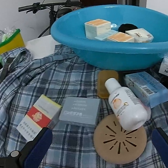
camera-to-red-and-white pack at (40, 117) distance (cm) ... 18.6
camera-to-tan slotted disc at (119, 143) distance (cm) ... 16.3
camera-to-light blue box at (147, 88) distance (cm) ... 17.7
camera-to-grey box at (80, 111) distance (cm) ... 19.2
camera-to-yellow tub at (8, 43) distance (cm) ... 30.8
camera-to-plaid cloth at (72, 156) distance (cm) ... 16.7
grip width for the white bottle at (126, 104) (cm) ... 3.8
